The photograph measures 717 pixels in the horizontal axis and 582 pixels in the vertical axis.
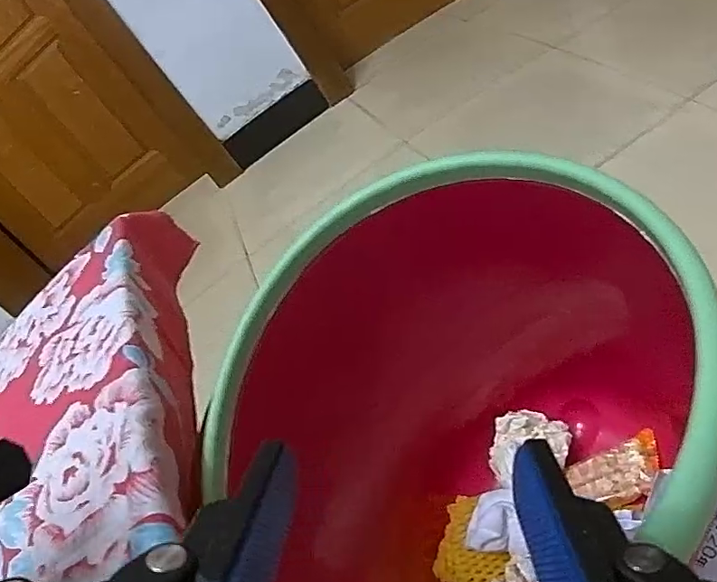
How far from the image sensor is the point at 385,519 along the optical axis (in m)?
0.364

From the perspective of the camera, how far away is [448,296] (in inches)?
13.04

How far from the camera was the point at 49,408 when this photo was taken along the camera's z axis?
306 mm

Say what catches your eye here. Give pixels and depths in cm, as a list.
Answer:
- trash (492, 522): 34.3 cm
- bin (489, 163): 25.5 cm

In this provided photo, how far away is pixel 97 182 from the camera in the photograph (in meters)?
1.859

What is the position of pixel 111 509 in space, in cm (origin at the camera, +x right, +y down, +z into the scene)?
(-11.0, 9.4, 21.4)

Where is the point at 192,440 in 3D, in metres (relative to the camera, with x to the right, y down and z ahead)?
(-0.092, 0.081, 0.289)

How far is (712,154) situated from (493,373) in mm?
796

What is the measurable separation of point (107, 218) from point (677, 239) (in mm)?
2093

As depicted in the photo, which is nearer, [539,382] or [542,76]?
[539,382]

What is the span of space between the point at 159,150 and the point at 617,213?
1.904 meters

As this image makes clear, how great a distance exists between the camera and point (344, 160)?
58.80 inches

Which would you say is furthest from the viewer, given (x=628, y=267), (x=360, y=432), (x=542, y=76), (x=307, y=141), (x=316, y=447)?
(x=307, y=141)

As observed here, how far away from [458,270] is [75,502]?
0.243 m

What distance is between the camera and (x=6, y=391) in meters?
0.368

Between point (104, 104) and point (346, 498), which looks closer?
point (346, 498)

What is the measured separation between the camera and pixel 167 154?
187.5 cm

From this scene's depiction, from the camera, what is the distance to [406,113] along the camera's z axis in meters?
1.497
